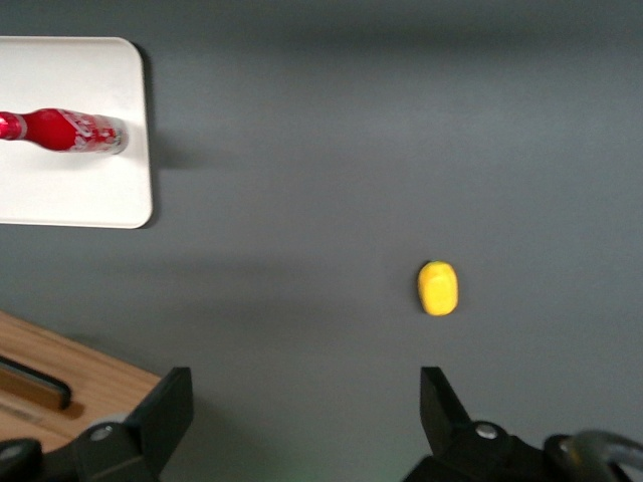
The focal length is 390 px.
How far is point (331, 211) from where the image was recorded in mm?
558

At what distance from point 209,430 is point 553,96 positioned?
728 millimetres

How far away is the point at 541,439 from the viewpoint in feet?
2.009

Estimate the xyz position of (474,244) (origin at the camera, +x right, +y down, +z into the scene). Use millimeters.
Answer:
(212, 4, 553)

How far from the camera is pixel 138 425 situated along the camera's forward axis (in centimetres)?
10.6

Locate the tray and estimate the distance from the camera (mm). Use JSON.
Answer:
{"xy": [89, 196], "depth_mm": 579}

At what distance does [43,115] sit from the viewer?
42.3 cm

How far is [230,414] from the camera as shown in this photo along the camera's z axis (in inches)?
25.32

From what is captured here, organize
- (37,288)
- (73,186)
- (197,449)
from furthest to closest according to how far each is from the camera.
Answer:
(197,449) > (37,288) > (73,186)

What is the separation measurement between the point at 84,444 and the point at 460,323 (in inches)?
21.94

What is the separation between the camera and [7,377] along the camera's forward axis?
1.655 feet

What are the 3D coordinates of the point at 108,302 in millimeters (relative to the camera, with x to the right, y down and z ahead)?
(-349, 98, 615)

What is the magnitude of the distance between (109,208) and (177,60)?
0.240 m

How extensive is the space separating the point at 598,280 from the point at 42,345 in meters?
0.844

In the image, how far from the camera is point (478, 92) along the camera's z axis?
51.0cm

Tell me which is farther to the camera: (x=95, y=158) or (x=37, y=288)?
(x=37, y=288)

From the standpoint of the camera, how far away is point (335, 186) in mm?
551

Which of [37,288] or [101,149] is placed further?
[37,288]
